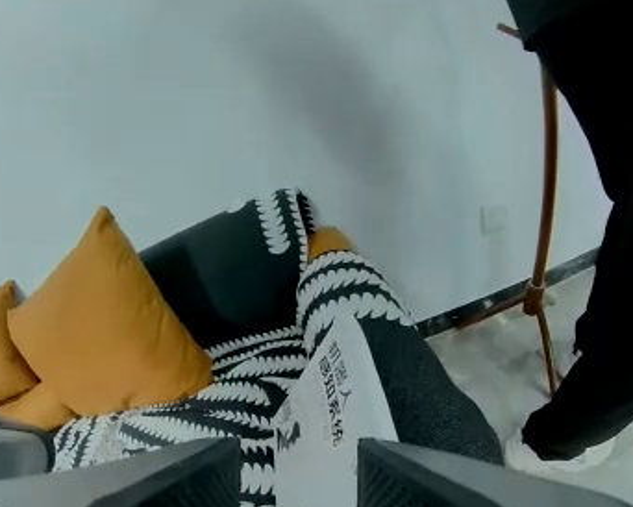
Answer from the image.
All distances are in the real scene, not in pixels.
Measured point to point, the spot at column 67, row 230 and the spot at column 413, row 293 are 97 cm apart.
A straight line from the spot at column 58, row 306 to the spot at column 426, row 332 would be 100 cm long.
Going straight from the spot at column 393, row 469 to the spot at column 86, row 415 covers 86 cm.
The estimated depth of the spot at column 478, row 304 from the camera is 88 cm.
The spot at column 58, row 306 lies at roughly 41 cm from the camera.
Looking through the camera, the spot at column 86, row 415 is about 53 cm away.
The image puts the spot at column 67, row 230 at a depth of 57 cm.
